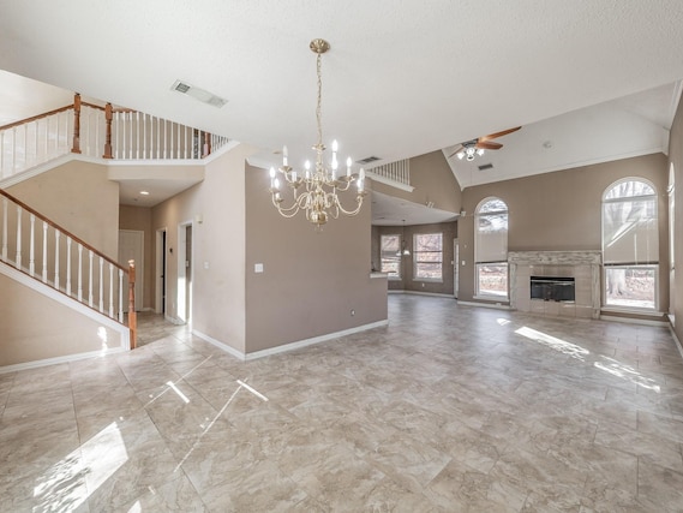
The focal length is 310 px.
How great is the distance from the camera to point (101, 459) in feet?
6.68

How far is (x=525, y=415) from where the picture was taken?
8.49ft

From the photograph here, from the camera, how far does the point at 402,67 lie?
2.10 meters

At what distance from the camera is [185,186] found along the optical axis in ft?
18.4

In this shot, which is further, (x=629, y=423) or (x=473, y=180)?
(x=473, y=180)

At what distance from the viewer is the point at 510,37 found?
1790 mm

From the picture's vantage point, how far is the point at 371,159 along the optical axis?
4.02 m

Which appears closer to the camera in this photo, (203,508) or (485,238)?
(203,508)

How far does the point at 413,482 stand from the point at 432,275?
9.33 metres

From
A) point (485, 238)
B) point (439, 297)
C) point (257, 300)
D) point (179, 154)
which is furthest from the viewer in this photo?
point (439, 297)

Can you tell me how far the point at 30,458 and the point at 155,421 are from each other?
2.33 feet

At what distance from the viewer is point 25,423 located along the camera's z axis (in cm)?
248

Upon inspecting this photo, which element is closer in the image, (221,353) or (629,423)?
(629,423)

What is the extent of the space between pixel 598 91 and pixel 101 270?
5802 millimetres

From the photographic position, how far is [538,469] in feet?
6.32

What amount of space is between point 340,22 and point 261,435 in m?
2.76

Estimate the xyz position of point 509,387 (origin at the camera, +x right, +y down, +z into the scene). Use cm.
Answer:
(173, 134, 313)

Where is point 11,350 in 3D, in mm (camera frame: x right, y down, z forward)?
(-3799, 1077, 3601)

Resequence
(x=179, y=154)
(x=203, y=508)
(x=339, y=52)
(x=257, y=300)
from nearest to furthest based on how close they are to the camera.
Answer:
(x=203, y=508)
(x=339, y=52)
(x=257, y=300)
(x=179, y=154)

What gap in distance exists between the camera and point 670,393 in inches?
117

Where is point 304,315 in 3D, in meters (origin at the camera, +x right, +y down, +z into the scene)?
(-0.55, 0.88, 4.62)

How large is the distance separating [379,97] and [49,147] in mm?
6113

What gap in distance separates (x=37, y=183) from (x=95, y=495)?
499cm
